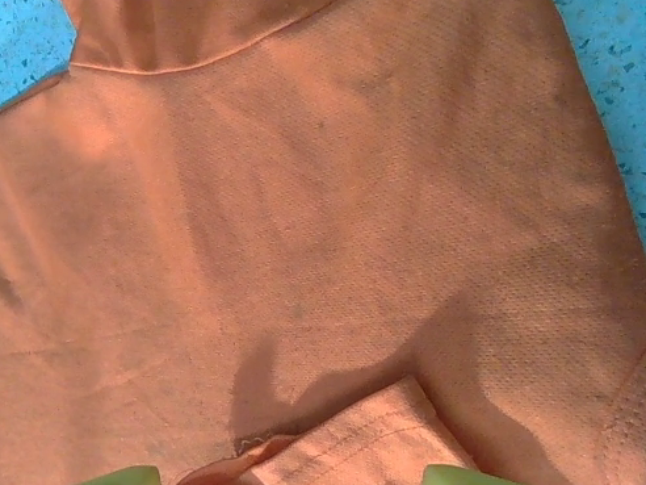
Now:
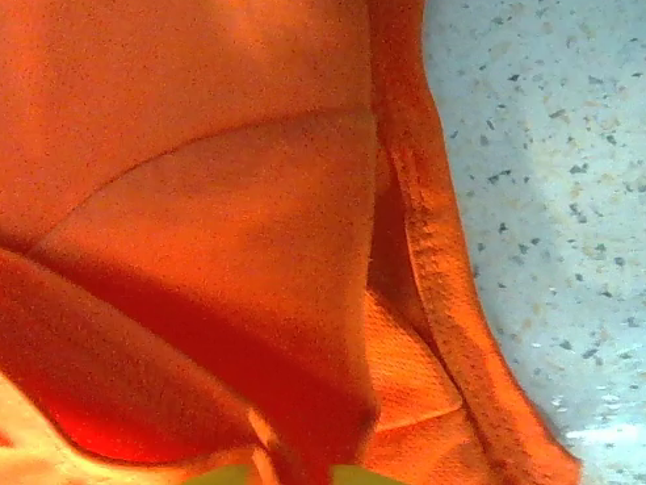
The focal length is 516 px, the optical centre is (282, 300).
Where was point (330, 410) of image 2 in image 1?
out of view
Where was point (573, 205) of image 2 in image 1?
out of view
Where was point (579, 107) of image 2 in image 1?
out of view
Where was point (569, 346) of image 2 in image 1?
out of view
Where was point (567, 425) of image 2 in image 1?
out of view
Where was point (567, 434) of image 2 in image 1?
out of view
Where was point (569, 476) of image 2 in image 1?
out of view
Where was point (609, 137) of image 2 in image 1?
out of view
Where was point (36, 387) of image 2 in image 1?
out of view
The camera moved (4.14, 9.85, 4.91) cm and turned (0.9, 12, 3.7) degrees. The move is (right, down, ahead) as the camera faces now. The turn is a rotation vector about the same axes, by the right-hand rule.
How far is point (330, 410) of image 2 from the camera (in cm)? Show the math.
In image 1: out of view, so can't triangulate
Depth ~ 11.5 cm
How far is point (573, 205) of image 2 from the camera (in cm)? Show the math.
In image 1: out of view, so can't triangulate
Depth ~ 12.4 cm
